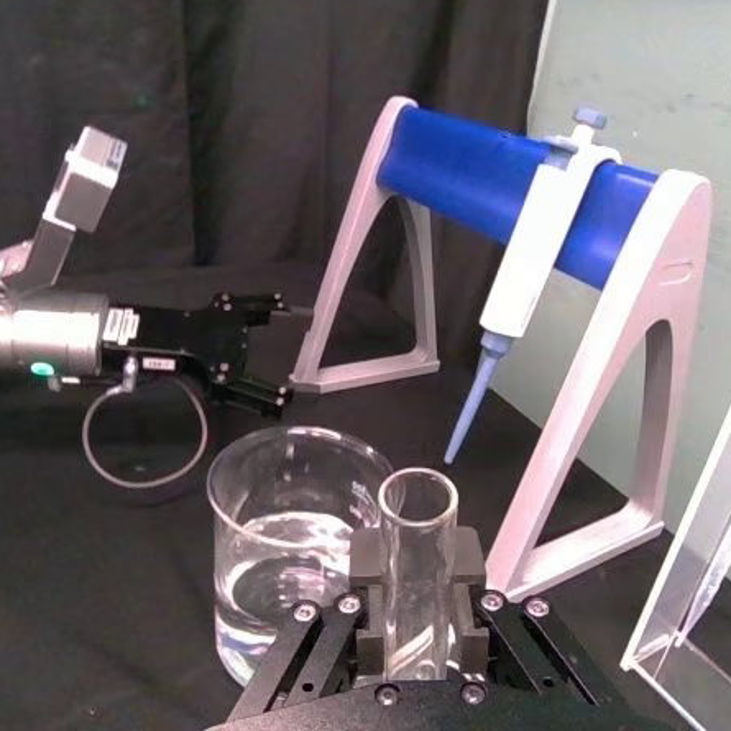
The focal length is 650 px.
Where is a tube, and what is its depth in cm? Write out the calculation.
Position in the image: (416, 496)
Edges: (383, 574), (452, 574)
Size in pixels = 452 - 383 = 69 px
Actual size ~ 1.5 cm
Depth = focal length * actual size / size in pixels = 650 * 1.5 / 69 = 14.1 cm
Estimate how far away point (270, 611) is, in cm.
31.2
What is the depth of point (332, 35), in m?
0.83
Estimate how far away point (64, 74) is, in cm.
72.7
